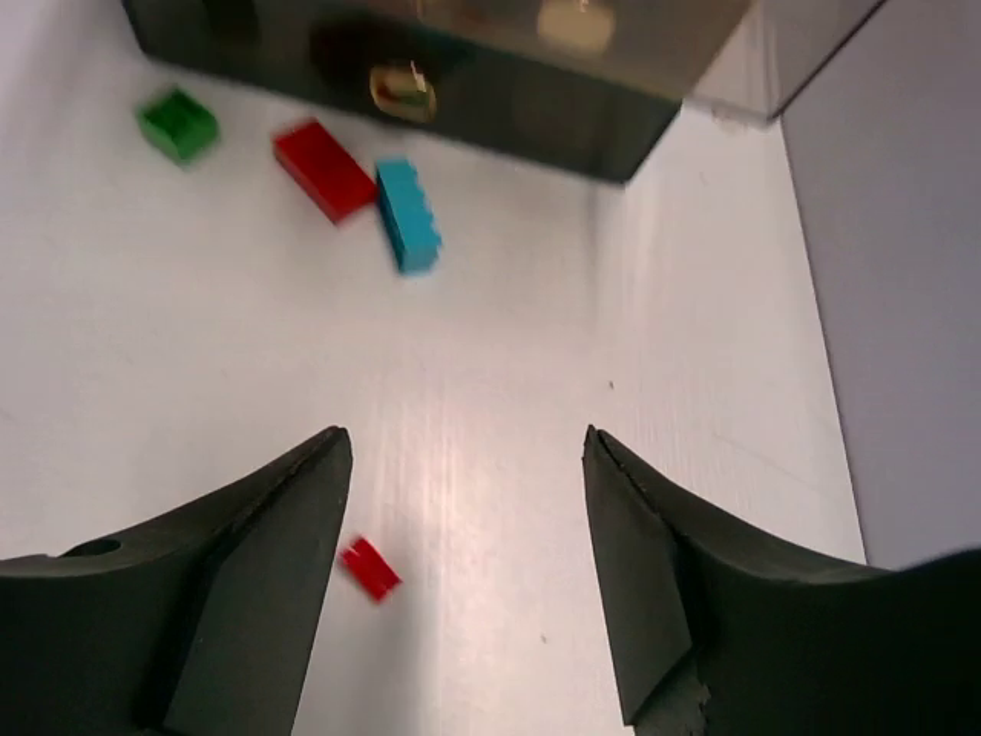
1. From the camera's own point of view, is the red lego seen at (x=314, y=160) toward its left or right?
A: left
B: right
A
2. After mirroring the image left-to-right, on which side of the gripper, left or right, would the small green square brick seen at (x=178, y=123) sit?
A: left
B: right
B
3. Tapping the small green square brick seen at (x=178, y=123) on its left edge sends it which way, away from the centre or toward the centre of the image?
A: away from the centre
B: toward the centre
B
